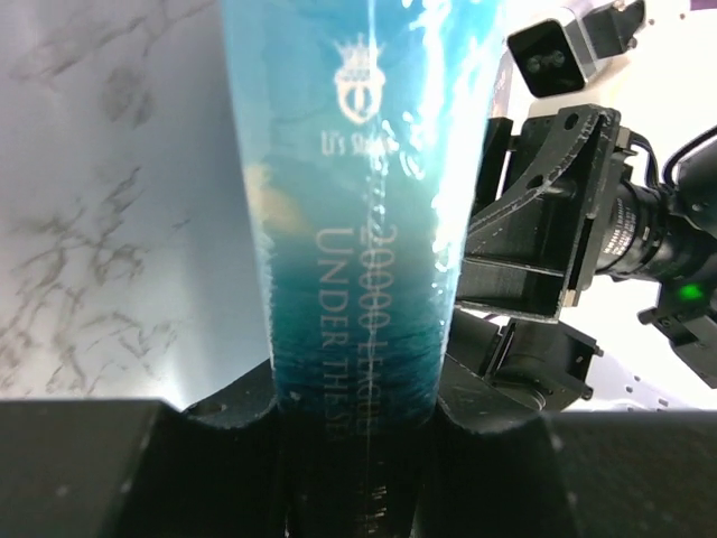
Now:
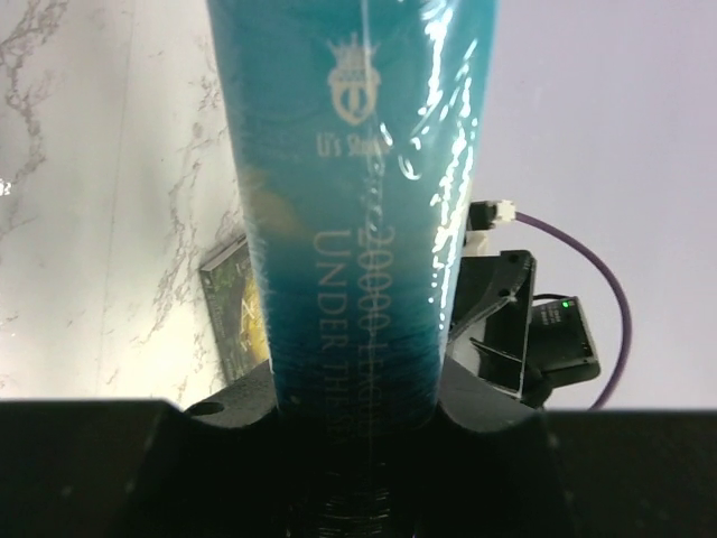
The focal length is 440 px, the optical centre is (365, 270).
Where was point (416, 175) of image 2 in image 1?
moved
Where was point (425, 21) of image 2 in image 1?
moved
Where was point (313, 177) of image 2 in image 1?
moved
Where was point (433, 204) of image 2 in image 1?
moved
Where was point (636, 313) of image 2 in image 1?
out of view
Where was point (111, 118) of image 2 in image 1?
out of view
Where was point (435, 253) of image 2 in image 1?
moved
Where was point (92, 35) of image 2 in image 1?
out of view
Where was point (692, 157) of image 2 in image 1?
out of view
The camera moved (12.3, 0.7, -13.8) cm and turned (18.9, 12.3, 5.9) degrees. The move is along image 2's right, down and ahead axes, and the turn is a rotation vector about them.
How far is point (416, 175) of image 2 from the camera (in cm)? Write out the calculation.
In image 1: it moved, so can't triangulate
Depth by eye ≈ 5.9 cm
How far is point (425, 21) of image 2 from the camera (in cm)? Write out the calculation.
In image 1: it moved, so can't triangulate
Depth by eye ≈ 5.0 cm
